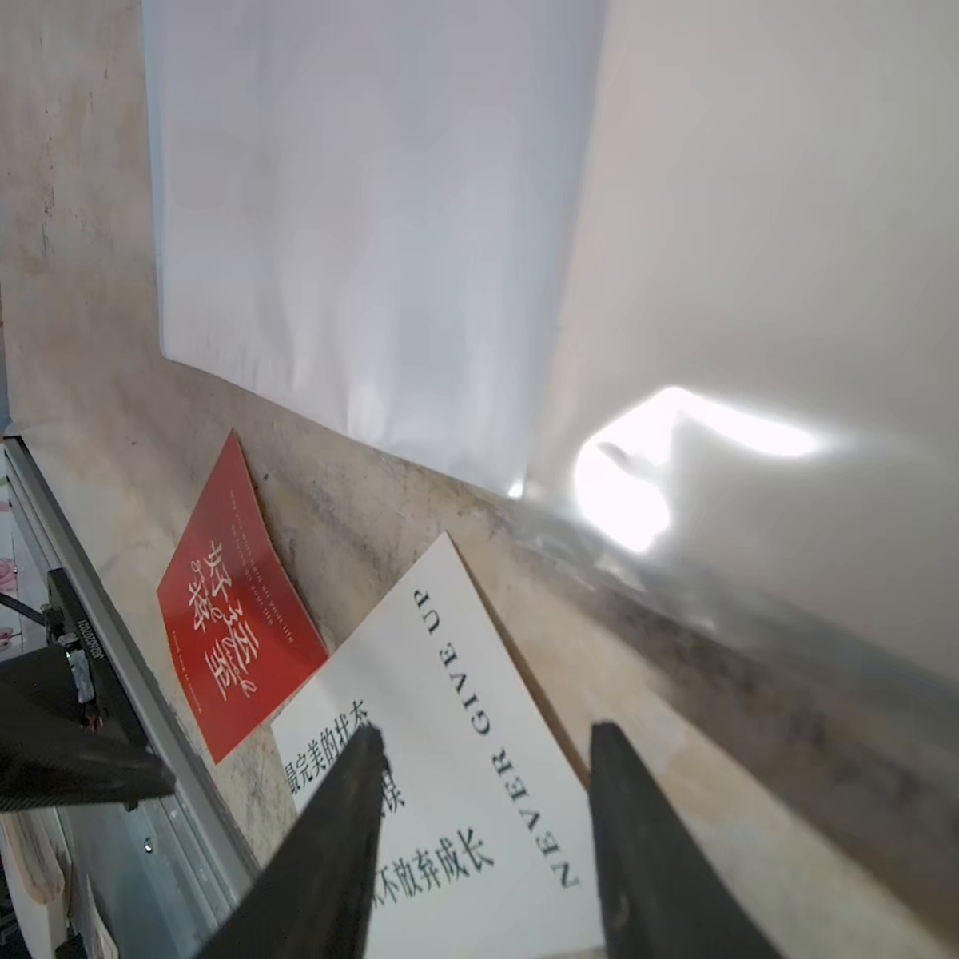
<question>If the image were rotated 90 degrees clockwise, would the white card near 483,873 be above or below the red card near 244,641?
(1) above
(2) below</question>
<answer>(2)</answer>
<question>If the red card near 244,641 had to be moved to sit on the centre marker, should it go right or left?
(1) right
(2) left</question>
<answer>(1)</answer>
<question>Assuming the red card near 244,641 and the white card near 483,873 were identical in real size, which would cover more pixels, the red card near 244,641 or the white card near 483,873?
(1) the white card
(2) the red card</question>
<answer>(1)</answer>
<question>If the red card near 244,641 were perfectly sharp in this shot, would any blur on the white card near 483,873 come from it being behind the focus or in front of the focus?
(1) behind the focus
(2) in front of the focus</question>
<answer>(2)</answer>
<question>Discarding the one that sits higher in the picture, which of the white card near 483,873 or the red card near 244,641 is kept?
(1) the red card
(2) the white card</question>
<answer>(2)</answer>
